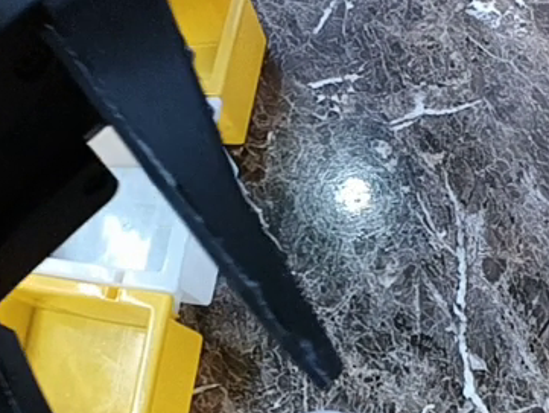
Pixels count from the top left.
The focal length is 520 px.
### Find the depth of the spot at 289,8.
(1) 94.3 cm (2) 43.1 cm
2

### I want to know how far the spot at 250,127 is from the camera.
(1) 25.3 cm (2) 38.8 cm
2

### Give the 3D distance separating the spot at 336,183 and the spot at 467,93.
(1) 21.7 cm (2) 11.9 cm (3) 39.4 cm
2

### For this image, is the spot at 453,275 less than 60 cm away from the camera?
(1) No (2) Yes
2

### Find the distance between the spot at 151,233 and the camera.
(1) 12.4 cm (2) 36.7 cm (3) 21.3 cm
2

